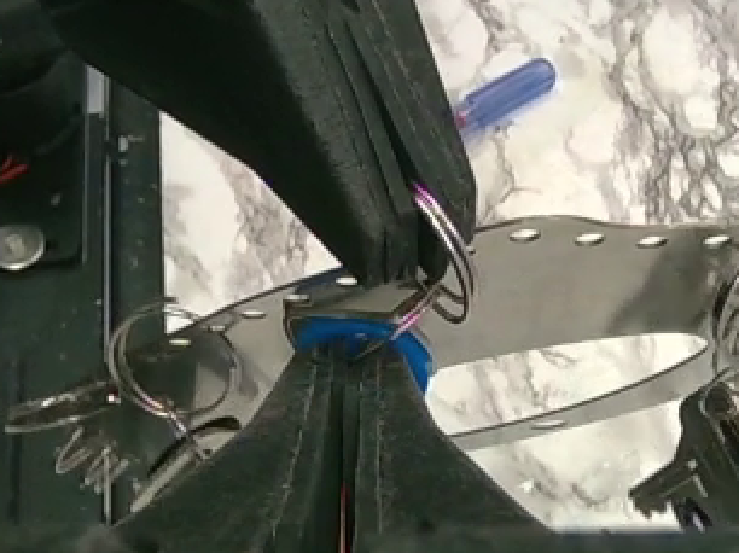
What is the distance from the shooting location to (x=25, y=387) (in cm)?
49.2

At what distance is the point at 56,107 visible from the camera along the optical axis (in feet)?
1.783

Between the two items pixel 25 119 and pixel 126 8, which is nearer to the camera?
pixel 126 8

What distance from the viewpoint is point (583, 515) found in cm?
47.3

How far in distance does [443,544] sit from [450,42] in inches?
24.70

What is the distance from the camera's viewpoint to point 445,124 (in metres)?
0.120

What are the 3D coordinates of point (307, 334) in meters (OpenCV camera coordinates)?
(-0.009, 0.009, 0.148)

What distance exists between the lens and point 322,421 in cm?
10.8

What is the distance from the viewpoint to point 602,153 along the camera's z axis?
595 mm

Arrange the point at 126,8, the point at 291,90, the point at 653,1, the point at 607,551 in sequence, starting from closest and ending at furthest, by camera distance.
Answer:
1. the point at 607,551
2. the point at 291,90
3. the point at 126,8
4. the point at 653,1

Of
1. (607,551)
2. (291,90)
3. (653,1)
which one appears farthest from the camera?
(653,1)

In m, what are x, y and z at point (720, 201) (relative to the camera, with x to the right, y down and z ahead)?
(0.219, -0.047, 0.581)

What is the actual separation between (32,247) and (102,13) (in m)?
0.404

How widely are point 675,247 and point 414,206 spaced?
0.244ft

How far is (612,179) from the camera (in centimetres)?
58.4

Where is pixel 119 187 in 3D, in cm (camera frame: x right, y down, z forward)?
(-14.8, -5.3, 56.4)

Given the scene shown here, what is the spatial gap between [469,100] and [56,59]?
0.244 metres

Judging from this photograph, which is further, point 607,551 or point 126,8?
point 126,8

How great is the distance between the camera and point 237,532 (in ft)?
0.256

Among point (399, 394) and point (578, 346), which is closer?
point (399, 394)

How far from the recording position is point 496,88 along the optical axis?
594 mm

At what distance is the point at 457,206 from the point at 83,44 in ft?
0.242

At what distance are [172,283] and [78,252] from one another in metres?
0.056
